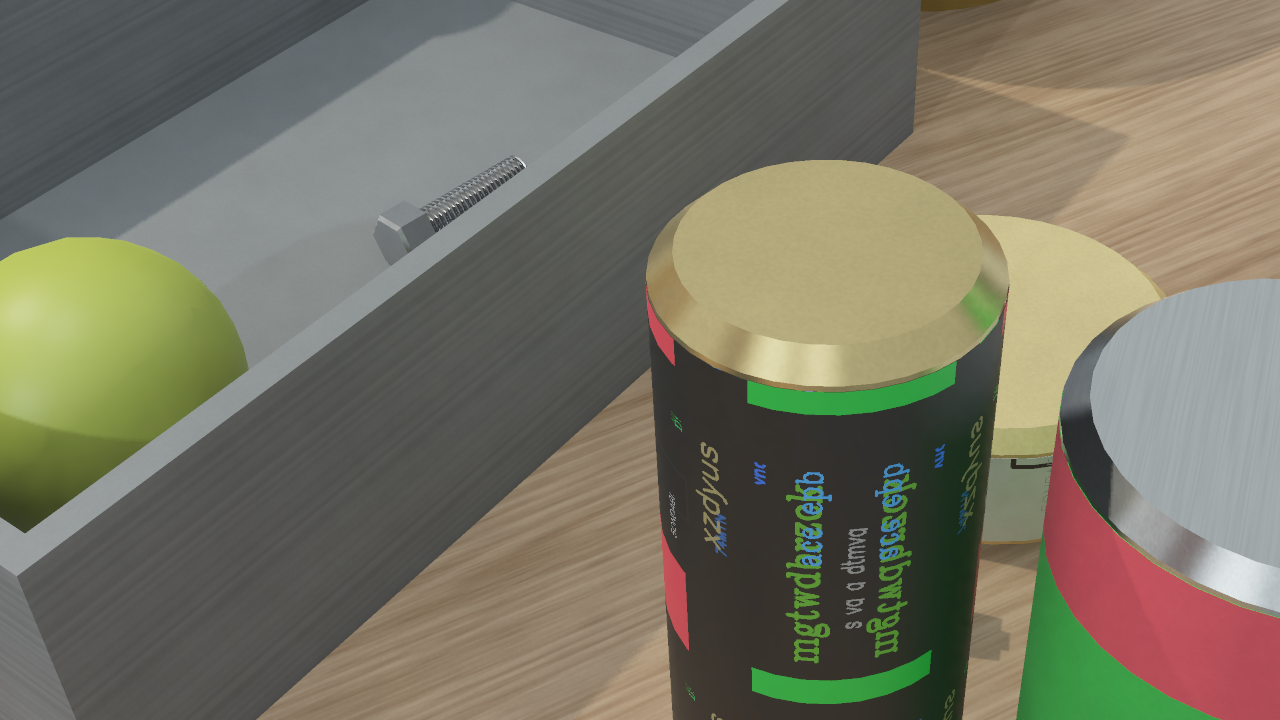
the bolt at (433, 216) depth beyond the point at (509, 687) - 107mm
sensor-to-point at (450, 440) distance - 381mm
proximity winner the point at (1007, 242) vs the point at (770, 477) - the point at (770, 477)
